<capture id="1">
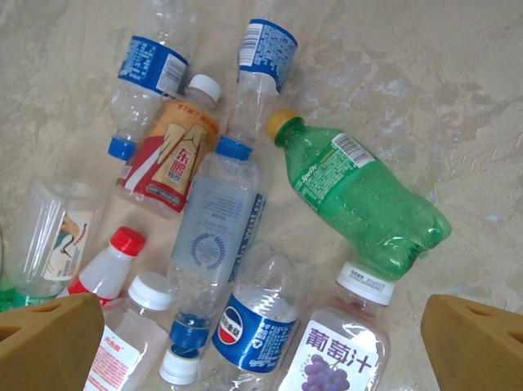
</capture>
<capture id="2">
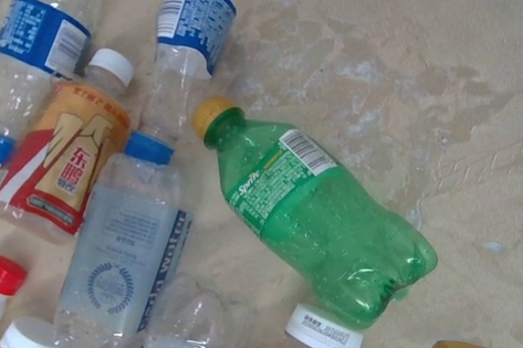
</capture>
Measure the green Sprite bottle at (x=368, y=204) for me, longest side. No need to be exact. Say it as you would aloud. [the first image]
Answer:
sixteen centimetres
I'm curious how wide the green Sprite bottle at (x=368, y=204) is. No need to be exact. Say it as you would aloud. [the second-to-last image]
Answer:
six centimetres
